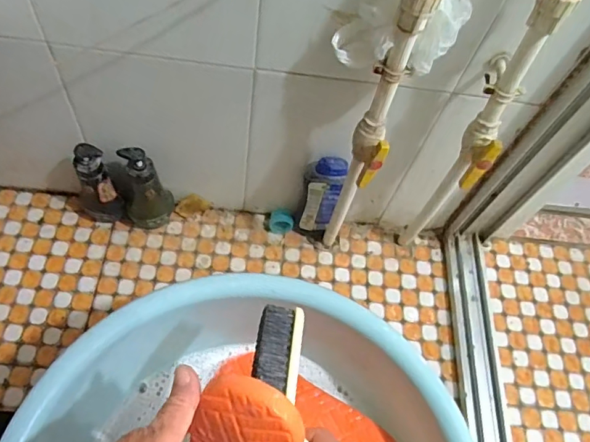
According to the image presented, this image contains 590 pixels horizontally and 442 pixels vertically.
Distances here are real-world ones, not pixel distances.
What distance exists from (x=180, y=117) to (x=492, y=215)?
0.529 m

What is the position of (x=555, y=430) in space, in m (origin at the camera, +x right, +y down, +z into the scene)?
(0.404, 0.326, 0.767)

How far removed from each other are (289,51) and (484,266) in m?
0.545

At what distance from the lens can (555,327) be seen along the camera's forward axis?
85.1 centimetres

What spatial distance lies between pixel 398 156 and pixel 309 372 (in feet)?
1.120

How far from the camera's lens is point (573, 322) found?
0.862 metres

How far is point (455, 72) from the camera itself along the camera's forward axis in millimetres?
576

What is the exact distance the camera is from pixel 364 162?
23.44 inches

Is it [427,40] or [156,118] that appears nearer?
[427,40]

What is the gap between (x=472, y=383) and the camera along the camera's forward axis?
0.765m

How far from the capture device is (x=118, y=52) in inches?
22.65

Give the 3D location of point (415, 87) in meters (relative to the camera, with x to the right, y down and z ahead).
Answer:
(0.149, -0.166, 0.607)

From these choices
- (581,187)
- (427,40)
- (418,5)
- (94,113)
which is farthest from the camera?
(581,187)

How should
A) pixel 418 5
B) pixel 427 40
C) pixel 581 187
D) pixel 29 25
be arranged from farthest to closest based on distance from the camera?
pixel 581 187
pixel 29 25
pixel 427 40
pixel 418 5

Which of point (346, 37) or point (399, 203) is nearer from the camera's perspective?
point (346, 37)

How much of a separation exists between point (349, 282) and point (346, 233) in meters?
0.097

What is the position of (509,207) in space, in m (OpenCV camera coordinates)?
(0.346, -0.021, 0.796)

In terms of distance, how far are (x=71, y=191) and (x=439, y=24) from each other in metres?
0.670

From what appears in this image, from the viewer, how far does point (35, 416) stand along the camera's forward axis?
43.6cm

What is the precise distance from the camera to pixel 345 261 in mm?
867

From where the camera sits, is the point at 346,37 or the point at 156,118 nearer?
the point at 346,37

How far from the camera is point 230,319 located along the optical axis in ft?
1.879

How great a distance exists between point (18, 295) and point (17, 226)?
12.9 centimetres
